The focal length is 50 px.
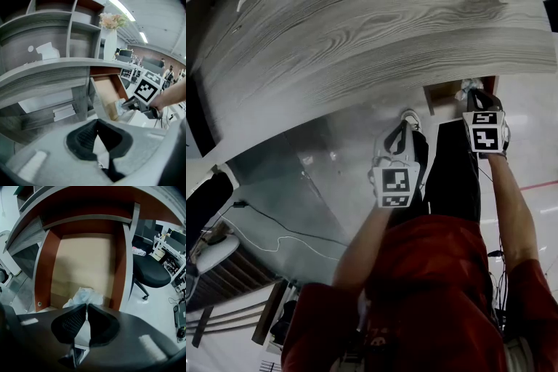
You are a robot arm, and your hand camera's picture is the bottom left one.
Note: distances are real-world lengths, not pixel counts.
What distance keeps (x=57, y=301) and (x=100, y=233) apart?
24.3 centimetres

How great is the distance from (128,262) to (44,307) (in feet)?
0.759

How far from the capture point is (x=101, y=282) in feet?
0.435

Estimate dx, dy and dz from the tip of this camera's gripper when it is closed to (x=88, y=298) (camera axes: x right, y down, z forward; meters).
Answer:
(0.008, -0.009, 0.001)

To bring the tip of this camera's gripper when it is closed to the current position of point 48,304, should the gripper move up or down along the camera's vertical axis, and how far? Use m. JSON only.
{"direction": "down", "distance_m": 0.034}

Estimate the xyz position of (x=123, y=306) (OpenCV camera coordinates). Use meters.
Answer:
(0.048, 0.042, 0.076)

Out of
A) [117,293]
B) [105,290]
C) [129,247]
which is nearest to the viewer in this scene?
[129,247]

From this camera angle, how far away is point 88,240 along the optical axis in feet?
0.446

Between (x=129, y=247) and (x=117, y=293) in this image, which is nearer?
(x=129, y=247)

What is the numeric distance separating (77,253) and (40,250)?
95 mm

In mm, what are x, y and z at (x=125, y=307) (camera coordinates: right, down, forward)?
(51, 46, 76)

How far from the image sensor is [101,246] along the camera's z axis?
0.435ft

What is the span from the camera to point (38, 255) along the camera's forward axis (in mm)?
87

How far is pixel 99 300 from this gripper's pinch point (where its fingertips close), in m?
0.031

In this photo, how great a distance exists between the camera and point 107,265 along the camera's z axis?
131mm

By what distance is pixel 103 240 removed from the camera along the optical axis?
0.132m

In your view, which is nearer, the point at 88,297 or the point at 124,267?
the point at 124,267

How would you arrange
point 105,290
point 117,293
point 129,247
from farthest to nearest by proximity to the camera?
point 105,290 → point 117,293 → point 129,247

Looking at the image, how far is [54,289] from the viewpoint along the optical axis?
0.473 feet

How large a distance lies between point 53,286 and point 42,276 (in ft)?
0.148

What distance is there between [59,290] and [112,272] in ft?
0.502

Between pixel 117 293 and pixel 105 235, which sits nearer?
pixel 117 293

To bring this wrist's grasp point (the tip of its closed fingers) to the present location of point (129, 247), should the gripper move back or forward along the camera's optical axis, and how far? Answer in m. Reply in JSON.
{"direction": "back", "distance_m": 0.035}

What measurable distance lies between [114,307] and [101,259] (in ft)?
0.369

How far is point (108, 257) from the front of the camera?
131 mm

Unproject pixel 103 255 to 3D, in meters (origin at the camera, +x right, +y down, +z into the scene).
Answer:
(0.029, -0.058, 0.132)
